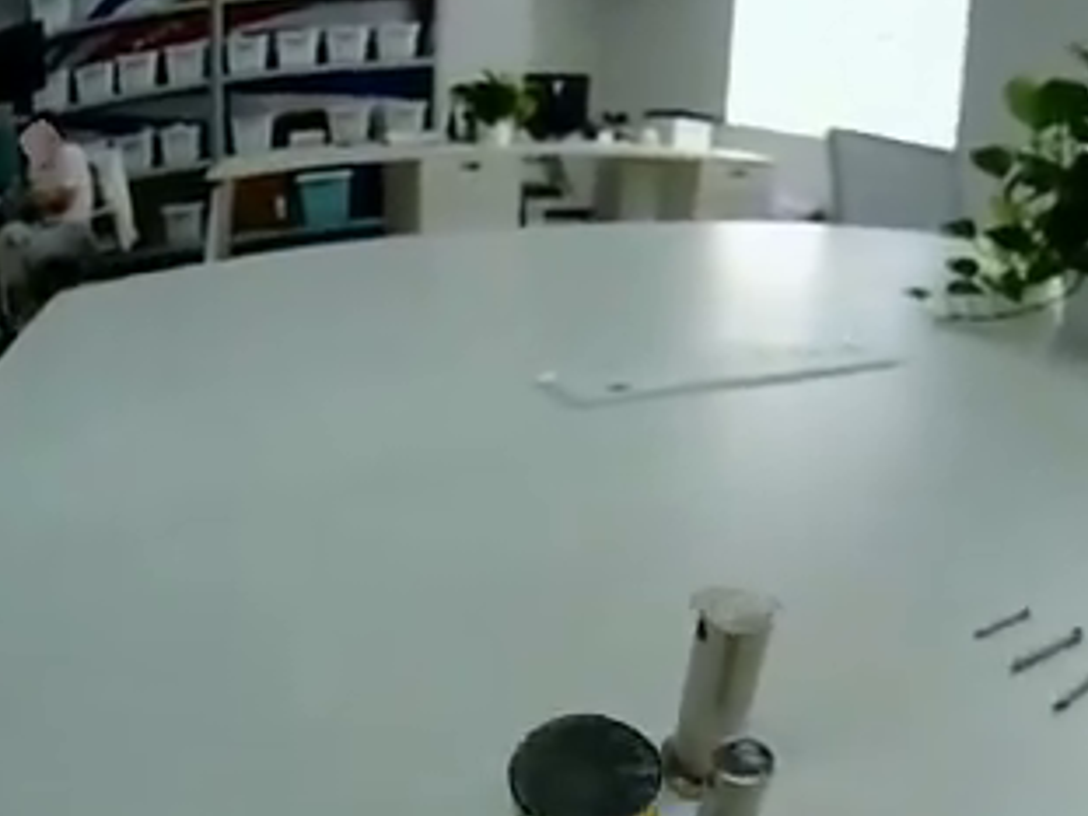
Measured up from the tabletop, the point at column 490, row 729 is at 0.0 cm.
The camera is 18.2 cm above the tabletop.
